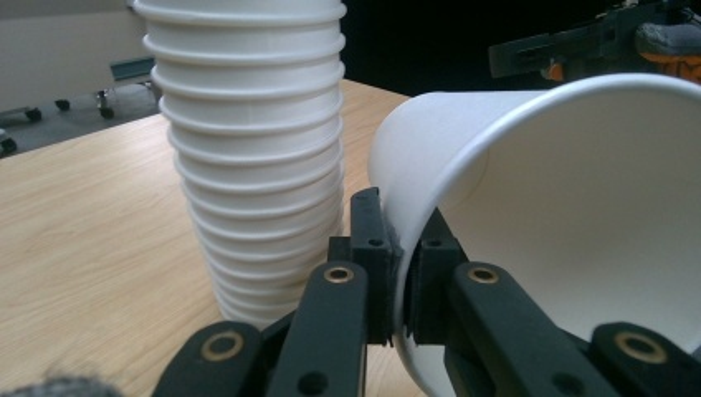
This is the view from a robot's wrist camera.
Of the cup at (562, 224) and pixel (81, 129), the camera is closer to the cup at (562, 224).
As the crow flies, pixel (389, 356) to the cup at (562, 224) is 13 centimeters.
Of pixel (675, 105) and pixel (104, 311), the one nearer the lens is pixel (675, 105).
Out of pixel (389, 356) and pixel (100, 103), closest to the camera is pixel (389, 356).
